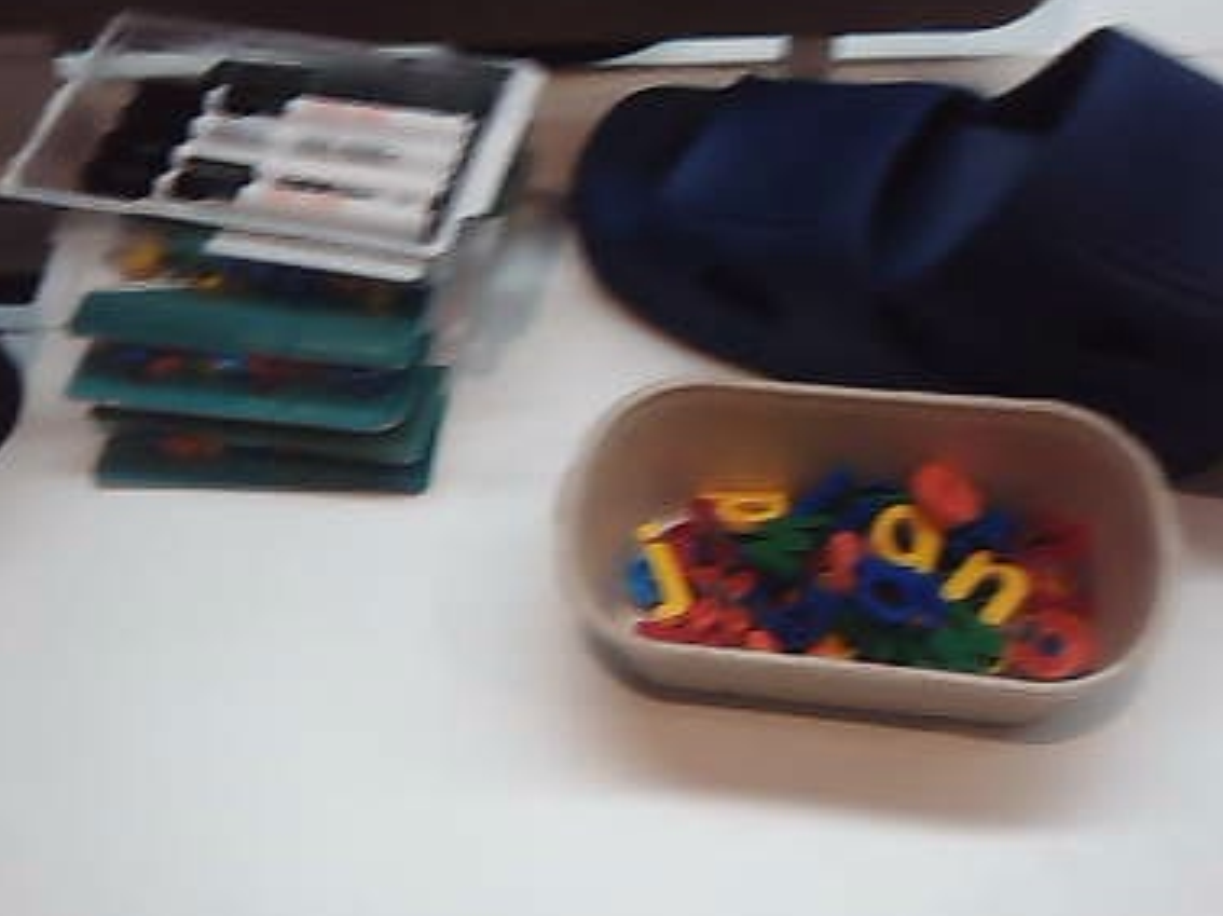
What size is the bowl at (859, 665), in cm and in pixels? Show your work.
Physical size ≈ 18.7 cm
Edges: (568, 525), (1167, 585)
Size in pixels = √((1167 - 568)² + (585 - 525)²) = 602 px
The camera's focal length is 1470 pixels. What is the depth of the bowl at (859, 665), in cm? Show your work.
Distance = focal length · physical size / size in pixels = 1470 · 18.7 / 602 = 45.7 cm
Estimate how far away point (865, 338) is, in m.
0.522
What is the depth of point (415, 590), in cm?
52.6
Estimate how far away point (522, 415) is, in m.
0.567
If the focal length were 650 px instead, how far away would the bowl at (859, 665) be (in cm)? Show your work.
Distance = focal length · physical size / size in pixels = 650 · 18.7 / 602 = 20.2 cm
